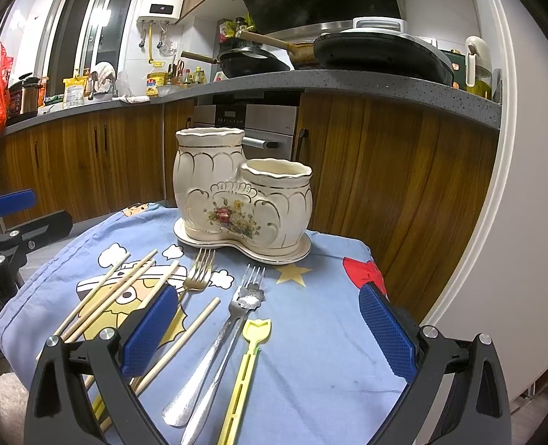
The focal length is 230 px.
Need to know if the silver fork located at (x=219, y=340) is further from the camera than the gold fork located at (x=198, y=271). no
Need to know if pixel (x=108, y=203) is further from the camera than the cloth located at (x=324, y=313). yes
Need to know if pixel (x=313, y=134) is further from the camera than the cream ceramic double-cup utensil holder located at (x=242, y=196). yes
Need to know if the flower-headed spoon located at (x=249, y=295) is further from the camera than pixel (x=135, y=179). no
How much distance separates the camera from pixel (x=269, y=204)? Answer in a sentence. In this image, the depth of pixel (x=269, y=204) is roughly 0.225 metres.
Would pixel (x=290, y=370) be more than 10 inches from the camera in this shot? no
